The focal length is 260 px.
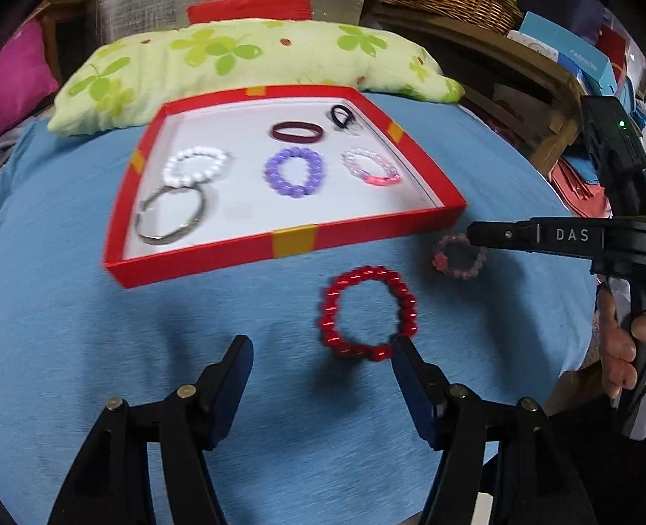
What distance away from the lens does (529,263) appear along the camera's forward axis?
20.6cm

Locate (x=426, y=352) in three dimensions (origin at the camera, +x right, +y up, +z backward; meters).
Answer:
(0.064, -0.055, -0.147)

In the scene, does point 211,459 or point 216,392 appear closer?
point 216,392

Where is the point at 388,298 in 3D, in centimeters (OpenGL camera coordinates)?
(4.2, -2.3, -16.4)

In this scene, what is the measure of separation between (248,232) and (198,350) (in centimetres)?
8.7

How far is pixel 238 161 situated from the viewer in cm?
21.8

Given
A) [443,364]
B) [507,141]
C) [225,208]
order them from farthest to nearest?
[507,141] > [225,208] > [443,364]

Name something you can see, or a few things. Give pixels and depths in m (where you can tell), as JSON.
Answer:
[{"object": "red bead bracelet", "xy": [407, 298]}, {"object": "red tray", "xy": [292, 241], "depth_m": 0.156}, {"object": "green flowered pillow", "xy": [235, 52]}]

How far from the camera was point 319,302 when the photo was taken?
156mm

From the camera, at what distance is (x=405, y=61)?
0.368m

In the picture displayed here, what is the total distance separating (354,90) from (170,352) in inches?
14.61

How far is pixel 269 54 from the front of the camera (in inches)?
11.89

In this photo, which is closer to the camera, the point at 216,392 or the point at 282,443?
the point at 216,392

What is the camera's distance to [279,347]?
0.138 meters

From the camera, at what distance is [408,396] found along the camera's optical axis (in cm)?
8.7

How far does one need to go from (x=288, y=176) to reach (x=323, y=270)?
9.4cm

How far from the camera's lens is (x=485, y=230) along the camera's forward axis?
0.164 m

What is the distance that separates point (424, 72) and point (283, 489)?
0.627 m
